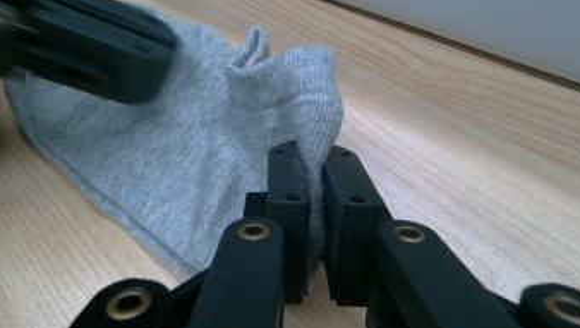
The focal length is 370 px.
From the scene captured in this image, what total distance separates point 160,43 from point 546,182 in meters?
0.131

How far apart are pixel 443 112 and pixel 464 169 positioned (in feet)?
0.081

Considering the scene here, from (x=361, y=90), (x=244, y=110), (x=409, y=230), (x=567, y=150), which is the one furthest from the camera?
(x=361, y=90)

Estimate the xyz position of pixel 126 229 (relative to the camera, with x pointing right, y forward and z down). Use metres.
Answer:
(-0.055, 0.123, 0.022)

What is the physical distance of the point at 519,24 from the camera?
0.131 metres

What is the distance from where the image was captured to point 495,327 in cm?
4.9

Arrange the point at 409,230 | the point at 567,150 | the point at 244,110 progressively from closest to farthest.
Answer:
the point at 409,230
the point at 244,110
the point at 567,150

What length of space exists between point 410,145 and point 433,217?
28 millimetres

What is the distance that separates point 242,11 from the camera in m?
0.188

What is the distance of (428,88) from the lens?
0.479ft

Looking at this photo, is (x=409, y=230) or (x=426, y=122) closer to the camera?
(x=409, y=230)

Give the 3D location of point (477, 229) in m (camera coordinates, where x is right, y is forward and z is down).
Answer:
(0.057, 0.114, 0.020)

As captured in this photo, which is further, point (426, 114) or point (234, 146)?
point (426, 114)

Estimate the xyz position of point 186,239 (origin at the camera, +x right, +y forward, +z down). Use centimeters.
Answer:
(-2.9, 10.5, 2.1)

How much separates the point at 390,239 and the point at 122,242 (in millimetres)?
95

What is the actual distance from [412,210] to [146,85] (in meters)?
0.093

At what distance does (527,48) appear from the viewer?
13.6cm

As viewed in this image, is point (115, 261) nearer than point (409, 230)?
No

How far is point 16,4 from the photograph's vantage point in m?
0.109

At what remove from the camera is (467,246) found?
11.2 centimetres

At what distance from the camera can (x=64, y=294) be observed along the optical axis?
4.70 inches

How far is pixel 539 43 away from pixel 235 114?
10.9cm

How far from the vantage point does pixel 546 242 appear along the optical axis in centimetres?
11.0
